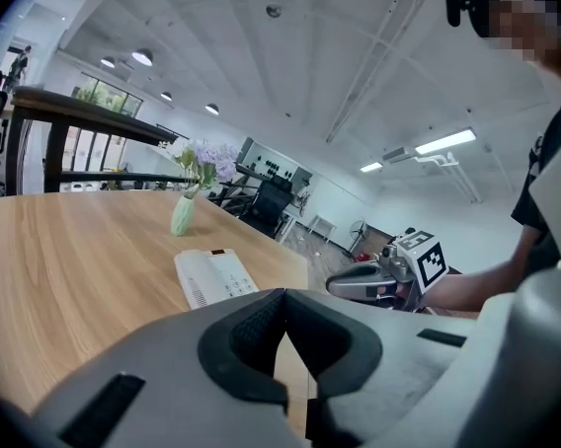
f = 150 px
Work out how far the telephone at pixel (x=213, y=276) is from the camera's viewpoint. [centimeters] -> 26cm
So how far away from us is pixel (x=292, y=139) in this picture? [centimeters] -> 510cm
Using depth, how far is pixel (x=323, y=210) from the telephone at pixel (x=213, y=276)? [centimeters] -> 551cm
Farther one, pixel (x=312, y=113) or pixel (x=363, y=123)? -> pixel (x=312, y=113)
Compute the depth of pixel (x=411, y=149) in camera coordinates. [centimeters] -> 203cm
